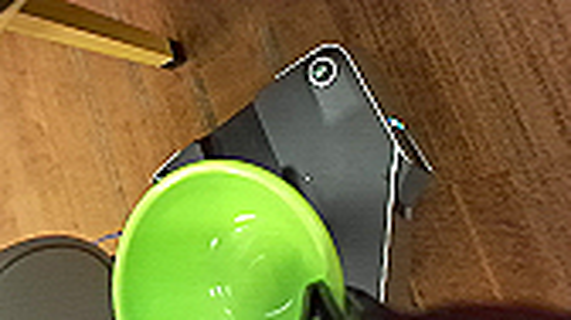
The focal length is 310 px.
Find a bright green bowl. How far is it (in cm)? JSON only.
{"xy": [226, 246], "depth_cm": 17.9}
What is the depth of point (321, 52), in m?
0.596
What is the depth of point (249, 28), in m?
0.982
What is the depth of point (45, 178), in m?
1.666
